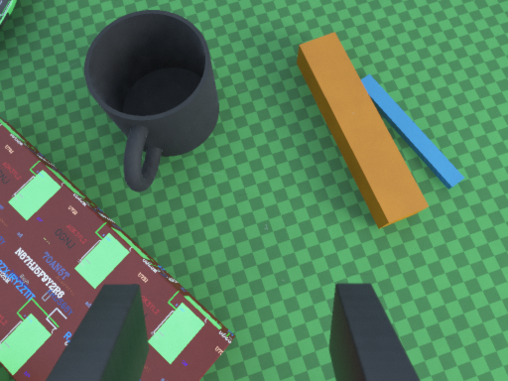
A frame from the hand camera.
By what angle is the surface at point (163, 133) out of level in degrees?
89

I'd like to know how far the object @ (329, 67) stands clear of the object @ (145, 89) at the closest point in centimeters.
6

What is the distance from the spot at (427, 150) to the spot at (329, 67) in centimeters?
9

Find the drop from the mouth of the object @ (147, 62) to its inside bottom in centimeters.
6

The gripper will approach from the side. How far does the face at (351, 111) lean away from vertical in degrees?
90

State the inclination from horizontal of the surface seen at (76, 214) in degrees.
0

